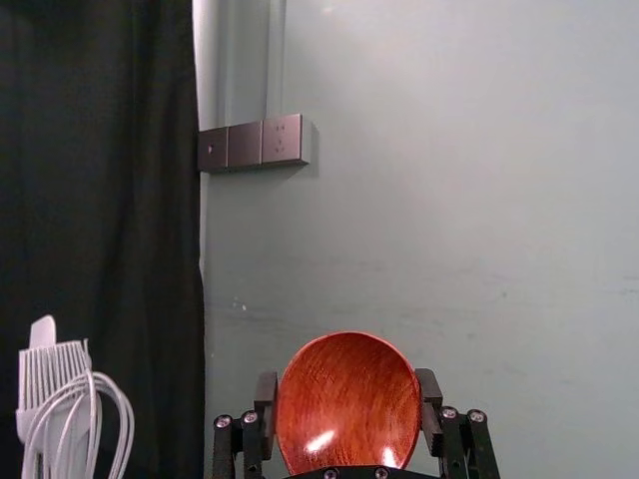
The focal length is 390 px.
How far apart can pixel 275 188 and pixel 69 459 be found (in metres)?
0.63

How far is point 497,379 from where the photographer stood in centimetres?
58.8

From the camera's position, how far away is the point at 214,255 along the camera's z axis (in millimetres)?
869

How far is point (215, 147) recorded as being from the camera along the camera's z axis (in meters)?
0.83

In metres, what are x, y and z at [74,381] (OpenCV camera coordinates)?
(-0.124, 0.072, 0.197)

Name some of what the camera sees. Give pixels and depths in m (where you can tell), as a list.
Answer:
- dark curtain (99, 199): 0.746 m
- bowl (349, 409)

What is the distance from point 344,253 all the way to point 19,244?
1.829 feet

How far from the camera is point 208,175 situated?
873 mm

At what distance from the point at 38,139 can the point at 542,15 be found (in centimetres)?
84.0

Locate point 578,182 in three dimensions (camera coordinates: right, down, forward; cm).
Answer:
(36.5, -8.2, 54.7)

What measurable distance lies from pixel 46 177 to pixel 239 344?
18.72 inches

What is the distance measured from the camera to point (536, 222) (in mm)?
570

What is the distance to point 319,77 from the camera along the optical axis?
0.75 meters

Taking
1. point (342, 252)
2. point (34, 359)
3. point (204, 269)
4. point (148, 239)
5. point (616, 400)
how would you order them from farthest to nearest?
point (204, 269), point (148, 239), point (342, 252), point (616, 400), point (34, 359)

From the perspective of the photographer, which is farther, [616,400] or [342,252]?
[342,252]

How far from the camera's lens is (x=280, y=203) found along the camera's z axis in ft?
2.58

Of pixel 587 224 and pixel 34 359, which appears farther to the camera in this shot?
pixel 587 224

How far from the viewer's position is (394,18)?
2.245 ft
